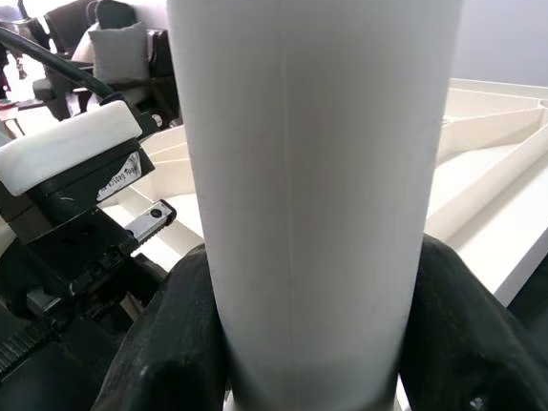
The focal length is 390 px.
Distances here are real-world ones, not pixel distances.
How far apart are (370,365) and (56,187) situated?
10.7 cm

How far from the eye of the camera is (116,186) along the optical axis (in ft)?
0.45

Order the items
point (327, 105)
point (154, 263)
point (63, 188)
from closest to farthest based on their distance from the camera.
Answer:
1. point (327, 105)
2. point (63, 188)
3. point (154, 263)

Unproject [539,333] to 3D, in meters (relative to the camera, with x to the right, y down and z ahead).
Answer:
(0.166, 0.080, 0.239)

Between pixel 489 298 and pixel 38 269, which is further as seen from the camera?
pixel 38 269

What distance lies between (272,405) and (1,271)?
5.45 inches

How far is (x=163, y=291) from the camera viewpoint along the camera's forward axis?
0.07 meters

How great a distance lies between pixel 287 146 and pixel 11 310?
162 mm

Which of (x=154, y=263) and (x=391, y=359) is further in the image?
(x=154, y=263)

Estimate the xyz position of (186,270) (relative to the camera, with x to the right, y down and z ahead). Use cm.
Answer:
(-1.6, 1.2, 7.0)

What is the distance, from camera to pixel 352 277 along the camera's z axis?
5.5 centimetres

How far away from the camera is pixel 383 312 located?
59 mm

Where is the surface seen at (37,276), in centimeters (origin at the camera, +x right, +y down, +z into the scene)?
(-9.4, 2.8, 15.2)

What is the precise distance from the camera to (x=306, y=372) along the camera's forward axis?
61mm

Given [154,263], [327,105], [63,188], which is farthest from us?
[154,263]

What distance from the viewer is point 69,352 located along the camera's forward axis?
15.9cm

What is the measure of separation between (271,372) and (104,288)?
0.14 metres

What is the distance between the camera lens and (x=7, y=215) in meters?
0.13

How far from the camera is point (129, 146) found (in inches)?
5.56

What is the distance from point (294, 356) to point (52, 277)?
0.13m

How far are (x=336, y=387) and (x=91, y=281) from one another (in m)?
0.13

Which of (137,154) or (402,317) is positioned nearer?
(402,317)

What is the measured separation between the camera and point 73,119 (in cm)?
12.6
